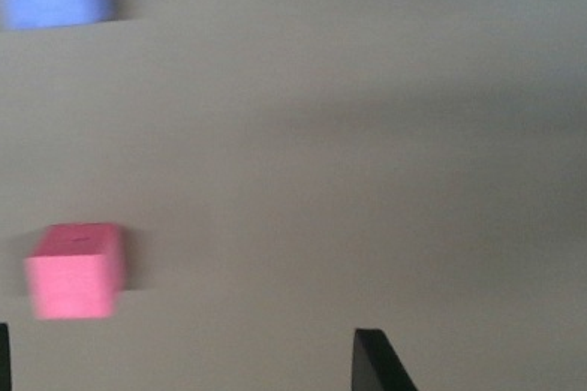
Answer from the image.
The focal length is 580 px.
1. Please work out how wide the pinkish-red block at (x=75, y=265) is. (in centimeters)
Something like 8.3 centimeters.
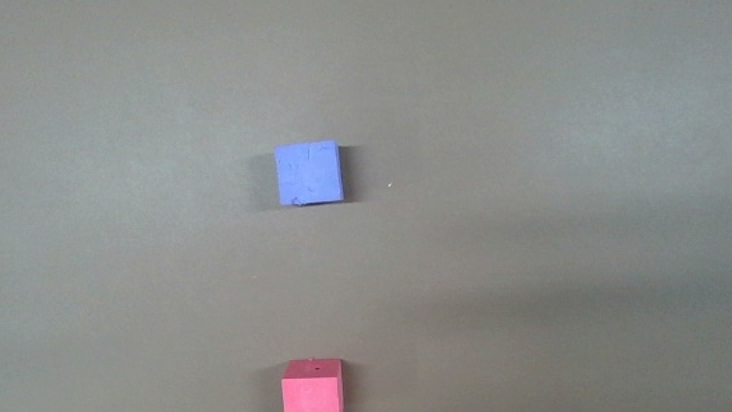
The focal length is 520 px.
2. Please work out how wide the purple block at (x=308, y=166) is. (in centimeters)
Something like 6.1 centimeters.
